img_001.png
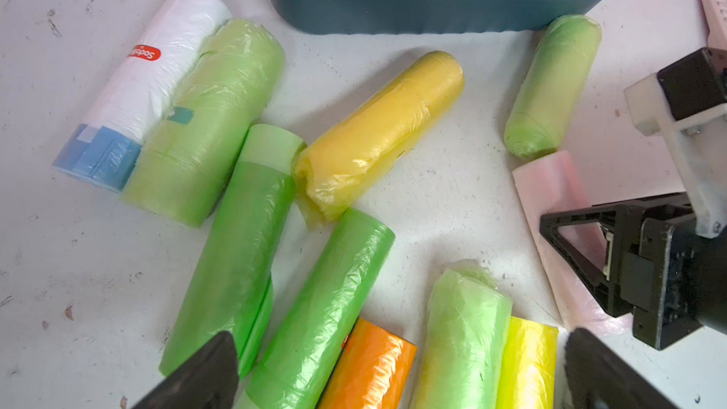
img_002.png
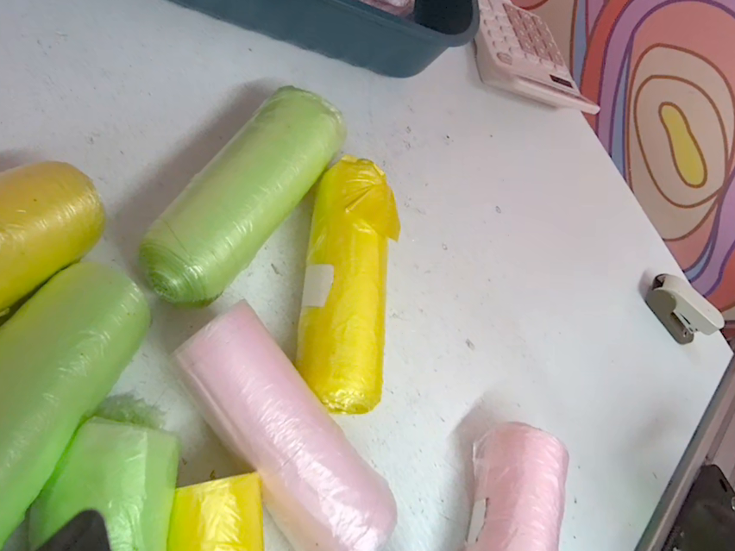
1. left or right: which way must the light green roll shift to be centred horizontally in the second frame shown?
right
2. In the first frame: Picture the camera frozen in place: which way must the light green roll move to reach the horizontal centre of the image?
left
